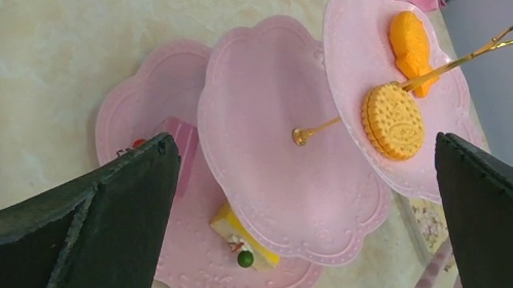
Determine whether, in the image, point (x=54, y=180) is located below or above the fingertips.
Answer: Point (x=54, y=180) appears below the fingertips in the image.
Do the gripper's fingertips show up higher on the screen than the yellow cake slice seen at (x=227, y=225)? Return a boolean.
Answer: True.
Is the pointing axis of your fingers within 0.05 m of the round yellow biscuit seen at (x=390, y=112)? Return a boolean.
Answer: False
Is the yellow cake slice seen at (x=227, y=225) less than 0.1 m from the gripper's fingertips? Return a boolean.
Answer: False
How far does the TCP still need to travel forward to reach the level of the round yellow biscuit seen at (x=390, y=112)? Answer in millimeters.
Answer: 78 mm from the fingertips.
